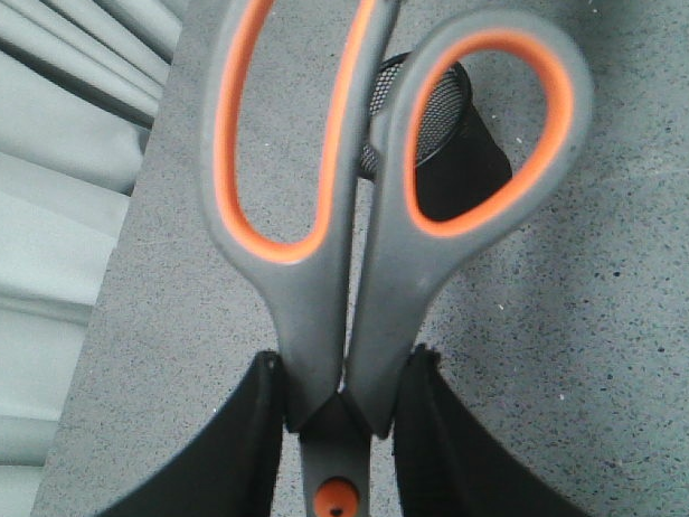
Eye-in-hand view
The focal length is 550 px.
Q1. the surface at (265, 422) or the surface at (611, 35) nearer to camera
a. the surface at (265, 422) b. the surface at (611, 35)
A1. a

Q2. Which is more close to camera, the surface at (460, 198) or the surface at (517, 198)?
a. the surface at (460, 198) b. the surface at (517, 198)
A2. b

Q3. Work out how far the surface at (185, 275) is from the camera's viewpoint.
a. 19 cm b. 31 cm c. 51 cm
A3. c

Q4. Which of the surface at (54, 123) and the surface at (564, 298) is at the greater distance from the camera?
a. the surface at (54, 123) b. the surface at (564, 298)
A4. a

